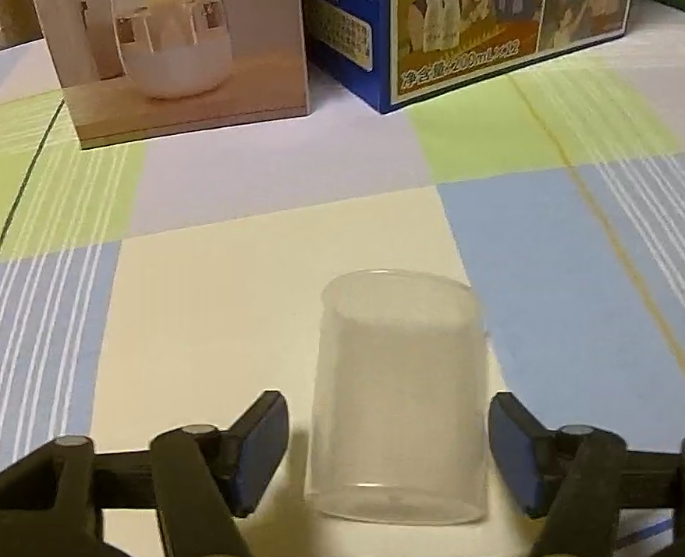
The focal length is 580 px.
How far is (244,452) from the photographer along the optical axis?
0.360 ft

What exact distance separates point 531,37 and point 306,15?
5.41 inches

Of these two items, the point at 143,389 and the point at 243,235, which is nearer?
the point at 143,389

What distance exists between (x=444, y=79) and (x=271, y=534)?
0.250 m

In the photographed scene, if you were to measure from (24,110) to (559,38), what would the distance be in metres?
0.358

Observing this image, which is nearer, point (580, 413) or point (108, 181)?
point (580, 413)

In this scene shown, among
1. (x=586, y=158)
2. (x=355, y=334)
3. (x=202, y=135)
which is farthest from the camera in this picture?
(x=202, y=135)

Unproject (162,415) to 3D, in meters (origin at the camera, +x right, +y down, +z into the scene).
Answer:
(-0.062, 0.047, 0.191)

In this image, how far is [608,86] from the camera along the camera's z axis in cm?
31.9

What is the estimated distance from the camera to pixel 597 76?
1.072ft

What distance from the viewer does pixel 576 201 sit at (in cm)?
25.1

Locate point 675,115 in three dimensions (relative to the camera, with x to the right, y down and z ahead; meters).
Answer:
(0.198, -0.098, 0.298)

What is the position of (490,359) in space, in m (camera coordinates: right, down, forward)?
(0.051, 0.028, 0.198)

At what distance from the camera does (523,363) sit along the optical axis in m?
0.196

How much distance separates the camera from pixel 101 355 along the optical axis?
0.209m

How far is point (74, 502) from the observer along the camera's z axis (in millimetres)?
75

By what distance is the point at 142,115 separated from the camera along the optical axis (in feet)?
0.952

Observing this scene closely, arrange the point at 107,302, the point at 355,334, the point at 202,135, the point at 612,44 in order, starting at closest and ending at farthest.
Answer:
1. the point at 355,334
2. the point at 107,302
3. the point at 202,135
4. the point at 612,44

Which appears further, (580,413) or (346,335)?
(580,413)

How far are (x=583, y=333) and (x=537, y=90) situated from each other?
17.6cm

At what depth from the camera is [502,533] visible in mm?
156

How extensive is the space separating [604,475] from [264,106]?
263mm

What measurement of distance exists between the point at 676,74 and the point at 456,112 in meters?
0.172
